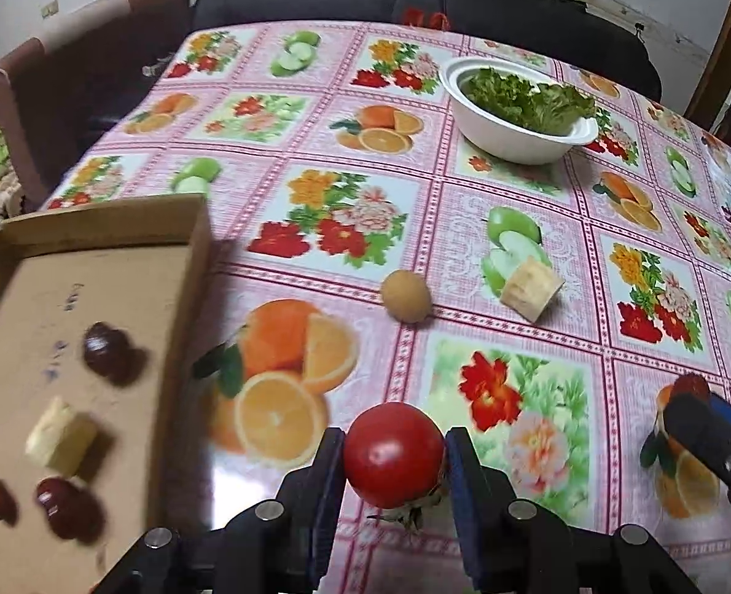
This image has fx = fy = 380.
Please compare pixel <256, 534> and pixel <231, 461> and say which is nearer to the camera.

pixel <256, 534>

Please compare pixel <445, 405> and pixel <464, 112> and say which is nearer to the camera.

pixel <445, 405>

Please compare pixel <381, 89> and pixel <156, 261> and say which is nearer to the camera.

pixel <156, 261>

